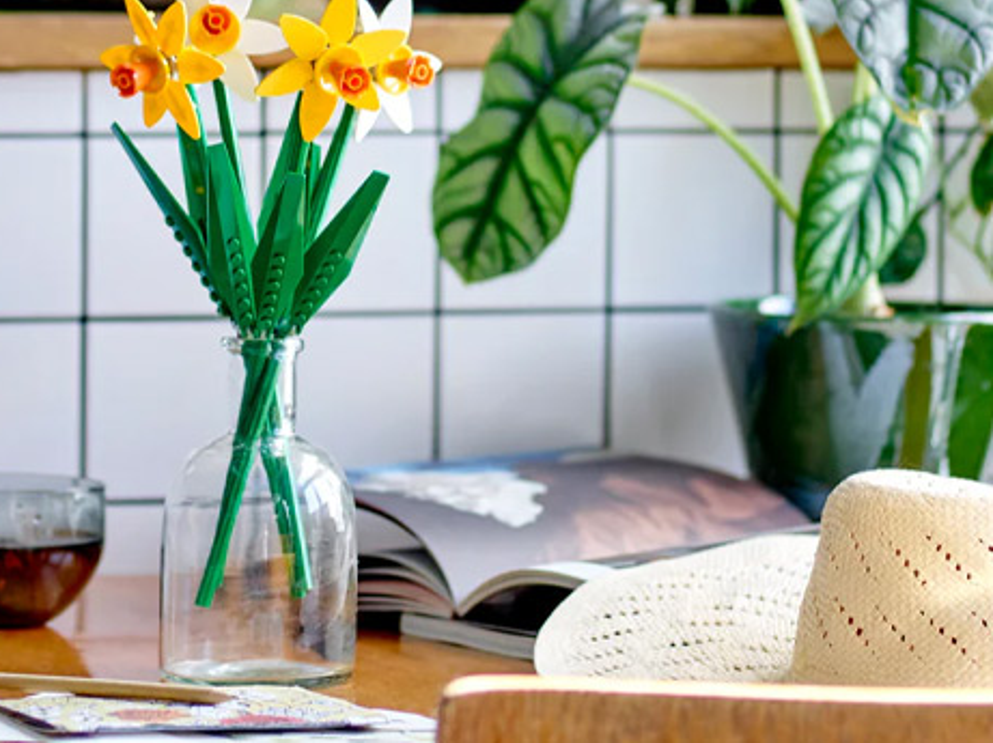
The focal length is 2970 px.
The distance separating the printed card on table at pixel (188,713) and the clear glass vase at pixel (263,545) is roughly 0.14 m.
The distance separating the lego daffodil bouquet at pixel (296,194) and the open magazine at pixel (533,533) is roughly 0.28 m.
The distance separating pixel (746,276) and the pencil at pixel (110,688) is roughly 0.68 m.
The distance separating pixel (838,369) and pixel (248,272) is roughly 0.40 m.
The depth of the pencil is 1.28 m.
In camera coordinates, the clear glass vase has a depth of 1.35 m.
In this image, the depth of the open magazine is roughly 1.52 m.
